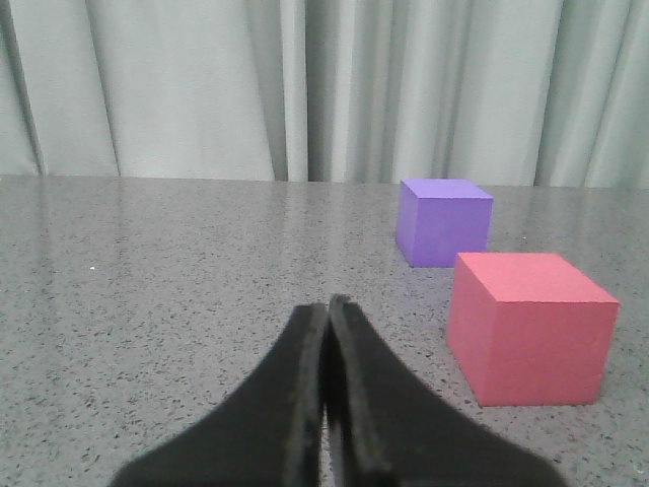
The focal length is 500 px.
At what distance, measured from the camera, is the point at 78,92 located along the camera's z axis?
606 mm

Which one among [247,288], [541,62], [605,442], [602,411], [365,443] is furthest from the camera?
[541,62]

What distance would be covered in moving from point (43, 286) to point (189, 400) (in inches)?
6.92

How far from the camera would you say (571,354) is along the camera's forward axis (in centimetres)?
24.3

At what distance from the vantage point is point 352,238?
1.528 feet

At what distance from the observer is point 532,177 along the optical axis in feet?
2.23

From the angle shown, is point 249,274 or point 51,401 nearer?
point 51,401

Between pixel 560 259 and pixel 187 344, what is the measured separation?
219 millimetres

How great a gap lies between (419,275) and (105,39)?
1.553 feet

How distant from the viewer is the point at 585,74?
638mm

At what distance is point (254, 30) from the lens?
0.61 meters

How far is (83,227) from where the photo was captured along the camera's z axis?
470 millimetres

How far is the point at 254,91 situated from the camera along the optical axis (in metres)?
0.63

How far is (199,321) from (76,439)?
0.348 ft

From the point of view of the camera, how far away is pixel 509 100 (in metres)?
0.65

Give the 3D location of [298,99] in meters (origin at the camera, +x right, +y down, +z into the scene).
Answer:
(-0.034, -0.153, 0.628)

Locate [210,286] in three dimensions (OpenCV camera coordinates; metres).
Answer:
(-0.083, 0.048, 0.362)

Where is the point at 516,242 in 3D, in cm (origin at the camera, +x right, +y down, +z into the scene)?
(18.0, 2.1, 46.9)

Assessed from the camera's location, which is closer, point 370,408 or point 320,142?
point 370,408

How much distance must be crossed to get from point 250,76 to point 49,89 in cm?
24.0

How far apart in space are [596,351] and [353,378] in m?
0.21

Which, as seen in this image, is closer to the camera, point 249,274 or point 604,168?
point 249,274

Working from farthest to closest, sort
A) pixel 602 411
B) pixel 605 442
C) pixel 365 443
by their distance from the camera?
pixel 602 411
pixel 605 442
pixel 365 443
